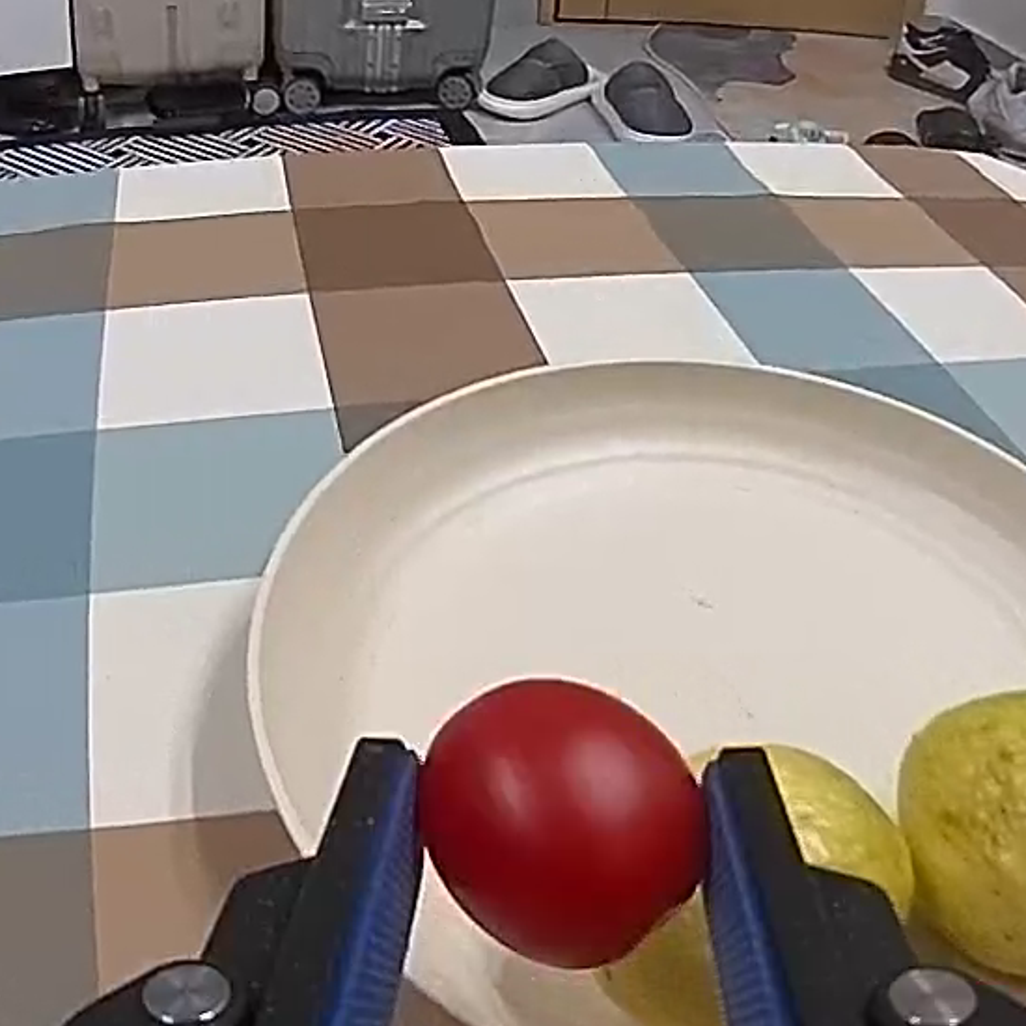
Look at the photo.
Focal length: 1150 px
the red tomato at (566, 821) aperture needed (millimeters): 31
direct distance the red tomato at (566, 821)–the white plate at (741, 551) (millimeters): 226
